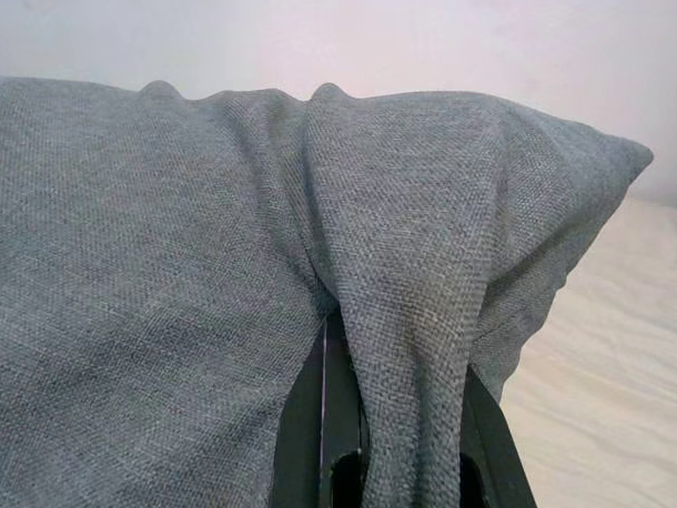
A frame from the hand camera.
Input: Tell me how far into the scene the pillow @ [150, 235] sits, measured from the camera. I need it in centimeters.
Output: about 10.8 cm
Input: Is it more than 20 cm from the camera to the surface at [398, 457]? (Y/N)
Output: N
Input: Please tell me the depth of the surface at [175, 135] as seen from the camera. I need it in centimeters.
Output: about 13.4 cm
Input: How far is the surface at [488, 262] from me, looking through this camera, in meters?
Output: about 0.083 m
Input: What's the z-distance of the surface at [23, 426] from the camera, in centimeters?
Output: about 8.4 cm
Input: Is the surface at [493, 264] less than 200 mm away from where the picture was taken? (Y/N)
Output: Y
